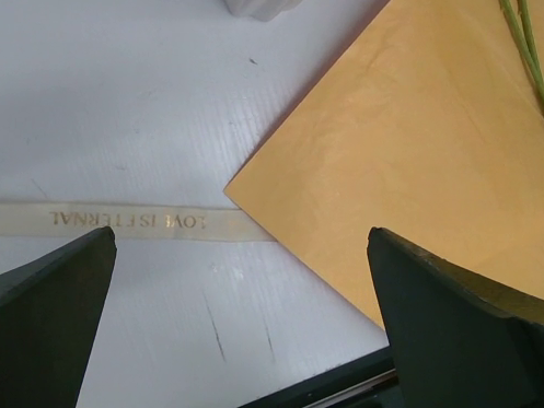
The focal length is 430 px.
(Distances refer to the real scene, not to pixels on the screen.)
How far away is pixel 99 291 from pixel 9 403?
5.1cm

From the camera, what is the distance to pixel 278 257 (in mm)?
346

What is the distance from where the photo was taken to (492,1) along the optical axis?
376 millimetres

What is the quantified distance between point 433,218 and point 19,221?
327 mm

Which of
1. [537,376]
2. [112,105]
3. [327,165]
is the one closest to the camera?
[537,376]

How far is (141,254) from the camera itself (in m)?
0.314

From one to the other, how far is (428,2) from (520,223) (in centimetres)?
21.8

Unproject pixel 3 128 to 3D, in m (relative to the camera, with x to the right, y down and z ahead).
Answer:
(-0.182, -0.051, 0.276)

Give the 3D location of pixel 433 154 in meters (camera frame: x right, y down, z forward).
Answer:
(0.137, -0.042, 0.370)

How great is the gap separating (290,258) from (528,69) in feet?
0.907

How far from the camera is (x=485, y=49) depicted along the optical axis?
0.377 m

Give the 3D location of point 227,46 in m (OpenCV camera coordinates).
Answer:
(-0.033, -0.117, 0.313)

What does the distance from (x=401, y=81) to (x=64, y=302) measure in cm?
31.8

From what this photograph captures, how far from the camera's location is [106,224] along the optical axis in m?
0.303

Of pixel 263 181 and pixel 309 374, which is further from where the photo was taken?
pixel 309 374

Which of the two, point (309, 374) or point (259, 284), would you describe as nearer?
point (259, 284)

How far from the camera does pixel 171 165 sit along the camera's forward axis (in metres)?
0.312

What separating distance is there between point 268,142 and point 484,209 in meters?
0.211

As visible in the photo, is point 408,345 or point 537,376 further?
point 408,345

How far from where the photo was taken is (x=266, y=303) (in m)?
0.348

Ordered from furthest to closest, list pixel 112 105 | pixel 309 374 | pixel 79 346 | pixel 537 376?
pixel 309 374 → pixel 112 105 → pixel 79 346 → pixel 537 376

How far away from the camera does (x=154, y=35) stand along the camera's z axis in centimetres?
29.7

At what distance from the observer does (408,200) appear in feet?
1.207
